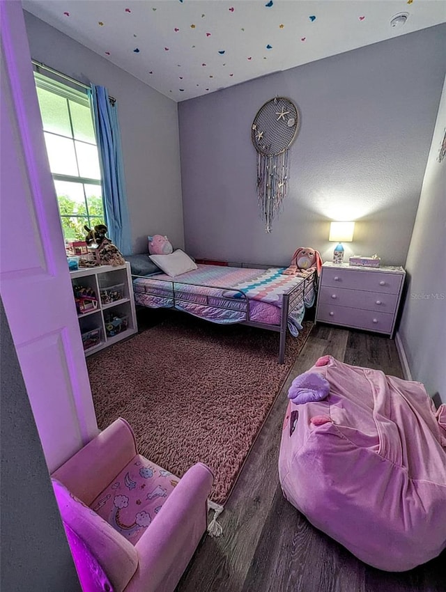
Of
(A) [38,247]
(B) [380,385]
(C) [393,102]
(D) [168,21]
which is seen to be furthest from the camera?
(C) [393,102]

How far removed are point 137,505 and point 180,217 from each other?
363cm

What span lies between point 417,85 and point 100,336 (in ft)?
12.8

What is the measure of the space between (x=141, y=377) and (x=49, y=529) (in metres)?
1.60

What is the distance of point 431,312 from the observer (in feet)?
5.41

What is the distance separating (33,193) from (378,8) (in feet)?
9.81

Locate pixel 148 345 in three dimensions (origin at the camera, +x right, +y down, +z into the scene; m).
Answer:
(-0.75, 0.50, 2.51)

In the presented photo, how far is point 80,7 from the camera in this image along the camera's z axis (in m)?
1.96

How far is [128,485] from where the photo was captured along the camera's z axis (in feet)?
3.28

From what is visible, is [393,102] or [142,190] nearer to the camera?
[393,102]

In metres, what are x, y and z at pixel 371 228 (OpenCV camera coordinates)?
(1.69, -0.77, 2.83)

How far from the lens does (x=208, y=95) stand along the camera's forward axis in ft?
10.9

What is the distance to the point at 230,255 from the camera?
3748 millimetres

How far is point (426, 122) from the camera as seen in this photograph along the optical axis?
2.40 m

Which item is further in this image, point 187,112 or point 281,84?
point 187,112

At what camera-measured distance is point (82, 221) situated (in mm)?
2707

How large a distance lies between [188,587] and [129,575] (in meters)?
0.43

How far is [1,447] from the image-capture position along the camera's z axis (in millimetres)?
381

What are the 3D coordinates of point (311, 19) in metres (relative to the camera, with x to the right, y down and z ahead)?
(0.74, -2.33, 2.10)

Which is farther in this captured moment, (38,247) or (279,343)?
(279,343)

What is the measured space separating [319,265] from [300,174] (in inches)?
44.5

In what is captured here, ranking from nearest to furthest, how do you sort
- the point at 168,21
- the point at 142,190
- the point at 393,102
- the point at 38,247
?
the point at 38,247 < the point at 168,21 < the point at 393,102 < the point at 142,190

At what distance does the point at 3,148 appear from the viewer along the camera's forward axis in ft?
2.14
